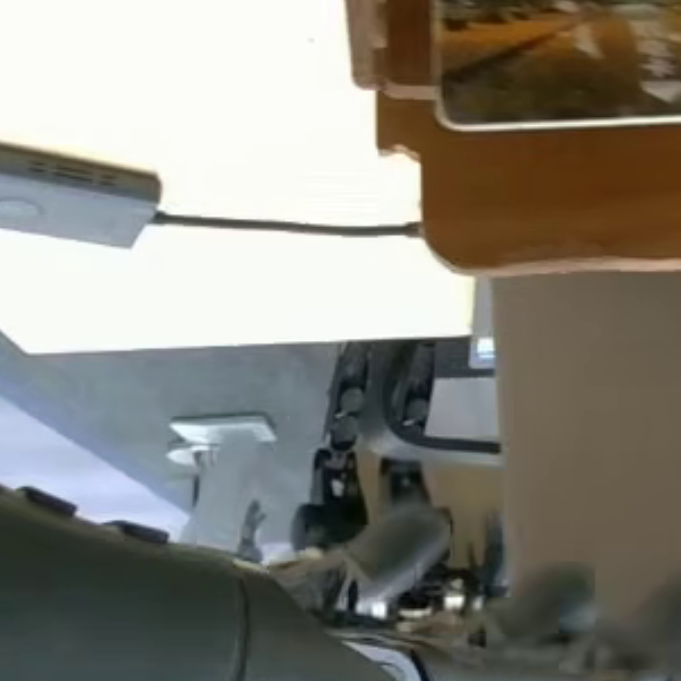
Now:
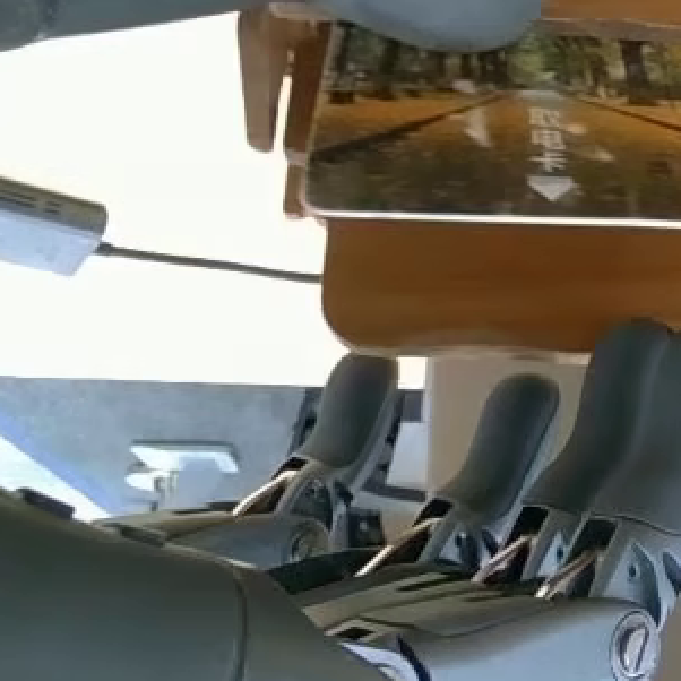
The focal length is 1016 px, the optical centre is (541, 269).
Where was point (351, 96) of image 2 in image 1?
[465, 23]
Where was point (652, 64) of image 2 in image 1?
out of view
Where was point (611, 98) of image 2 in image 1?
out of view
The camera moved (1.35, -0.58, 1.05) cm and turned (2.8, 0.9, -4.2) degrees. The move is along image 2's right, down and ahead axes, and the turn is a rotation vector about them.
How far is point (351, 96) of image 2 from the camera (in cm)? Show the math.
Same point in image 1: (465, 23)
Lens distortion: small
Without the rotation = (465, 23) rotated by (-2.8, -0.9, 4.2) degrees = (466, 69)
Parallax in x = 466 − 351 = 115 px
Pixels from centre = 466 − 541 = -75 px
Depth = (focal length × move right − pixels from centre × move ahead) ÷ parallax = (1016 × 1.35 − (-75) × 1.05) ÷ 115 = (1371.6 − (-78.75)) ÷ 115 = 1450.35 ÷ 115 = 12.6 cm
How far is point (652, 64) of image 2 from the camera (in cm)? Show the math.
Same point in image 1: out of view, so can't triangulate
Depth by eye ≈ 13.8 cm
